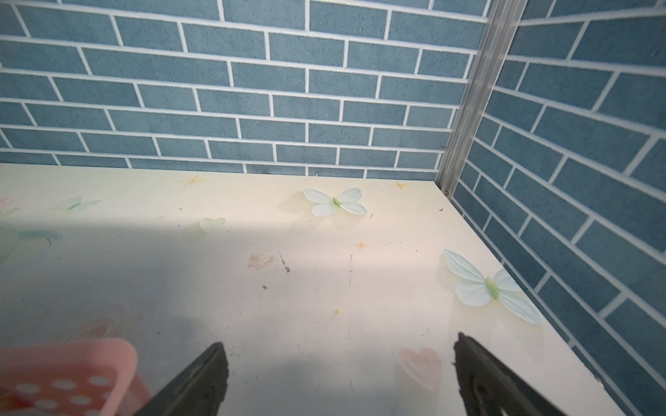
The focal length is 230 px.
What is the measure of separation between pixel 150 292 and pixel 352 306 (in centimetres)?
20.2

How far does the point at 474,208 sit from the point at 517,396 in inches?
17.42

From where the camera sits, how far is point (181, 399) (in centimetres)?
6.7

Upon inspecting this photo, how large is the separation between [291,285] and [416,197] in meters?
0.277

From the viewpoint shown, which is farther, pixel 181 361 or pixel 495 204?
pixel 495 204

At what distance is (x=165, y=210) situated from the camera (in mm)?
332

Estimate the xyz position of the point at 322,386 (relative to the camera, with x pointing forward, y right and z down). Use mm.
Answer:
(181, -11, 123)

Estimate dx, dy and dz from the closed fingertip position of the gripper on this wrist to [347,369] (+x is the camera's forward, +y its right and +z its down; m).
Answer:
(0.097, 0.009, 0.068)

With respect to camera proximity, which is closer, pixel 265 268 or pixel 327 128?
pixel 265 268

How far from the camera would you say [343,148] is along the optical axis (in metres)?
0.465

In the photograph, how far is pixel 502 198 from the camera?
1.255 feet

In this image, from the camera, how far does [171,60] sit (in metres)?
0.375

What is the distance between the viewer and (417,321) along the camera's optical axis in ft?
0.768

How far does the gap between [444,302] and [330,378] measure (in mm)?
144

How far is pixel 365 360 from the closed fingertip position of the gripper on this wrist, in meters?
0.125

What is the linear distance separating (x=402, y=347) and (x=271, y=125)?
0.391 metres

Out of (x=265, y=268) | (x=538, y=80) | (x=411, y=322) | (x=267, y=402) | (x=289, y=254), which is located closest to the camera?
(x=267, y=402)

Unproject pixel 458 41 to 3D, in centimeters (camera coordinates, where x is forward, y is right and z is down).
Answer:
(38.3, 20.0, -26.7)

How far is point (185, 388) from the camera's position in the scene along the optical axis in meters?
0.069

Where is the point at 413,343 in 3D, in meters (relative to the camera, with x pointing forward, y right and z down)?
(0.216, 0.071, 0.110)

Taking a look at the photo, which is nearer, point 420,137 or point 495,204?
point 495,204

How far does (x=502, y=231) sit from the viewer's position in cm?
38.3

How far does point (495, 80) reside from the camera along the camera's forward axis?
1.279ft

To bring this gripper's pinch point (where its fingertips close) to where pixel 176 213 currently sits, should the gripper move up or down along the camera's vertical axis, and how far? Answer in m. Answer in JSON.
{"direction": "up", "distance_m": 0.053}

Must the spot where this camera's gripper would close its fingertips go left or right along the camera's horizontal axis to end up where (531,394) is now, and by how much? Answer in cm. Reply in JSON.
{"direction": "right", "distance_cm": 5.3}

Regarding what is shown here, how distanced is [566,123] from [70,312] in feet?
1.836

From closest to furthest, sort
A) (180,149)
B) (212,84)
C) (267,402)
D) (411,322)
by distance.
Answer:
(267,402) < (411,322) < (212,84) < (180,149)
